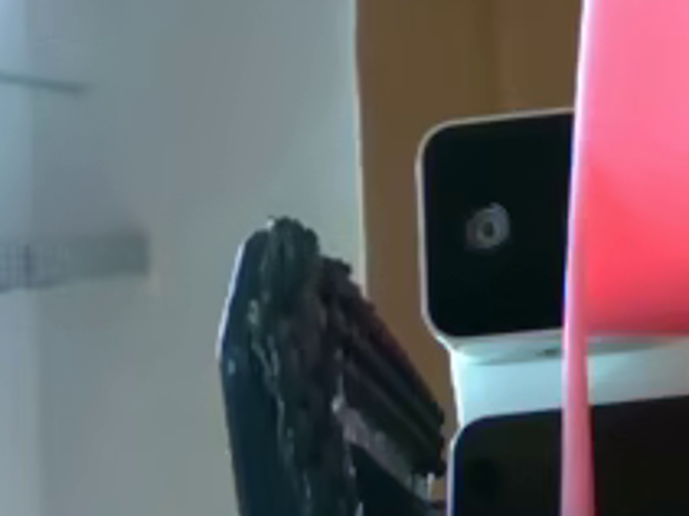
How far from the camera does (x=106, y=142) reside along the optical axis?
9.168 feet

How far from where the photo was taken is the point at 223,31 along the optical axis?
2.686 m

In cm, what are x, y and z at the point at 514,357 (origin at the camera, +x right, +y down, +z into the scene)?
(3.1, 1.8, 19.2)

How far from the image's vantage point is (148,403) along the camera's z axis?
9.209 feet

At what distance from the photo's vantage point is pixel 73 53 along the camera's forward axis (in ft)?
9.197

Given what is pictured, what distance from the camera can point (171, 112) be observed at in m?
2.740

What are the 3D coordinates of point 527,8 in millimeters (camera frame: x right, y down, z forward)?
(160, -218, 907)

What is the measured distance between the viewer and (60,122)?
282.5 centimetres

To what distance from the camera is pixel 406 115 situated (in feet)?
3.114

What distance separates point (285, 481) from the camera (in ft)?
0.340

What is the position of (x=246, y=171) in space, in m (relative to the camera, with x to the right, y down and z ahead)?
(-0.222, -0.214, 2.694)

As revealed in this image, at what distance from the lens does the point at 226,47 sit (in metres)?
2.687

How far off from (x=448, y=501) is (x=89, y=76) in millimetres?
2750
